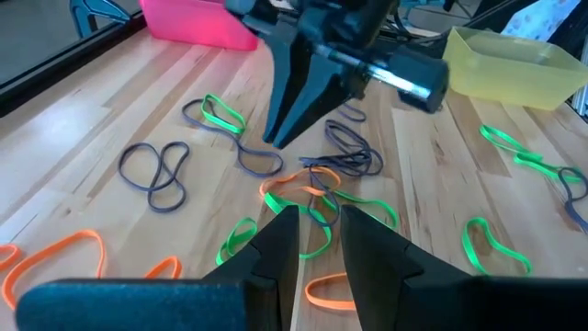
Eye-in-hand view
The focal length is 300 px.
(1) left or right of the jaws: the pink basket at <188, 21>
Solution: Left.
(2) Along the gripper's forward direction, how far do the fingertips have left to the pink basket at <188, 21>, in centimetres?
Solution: 38.9 cm.
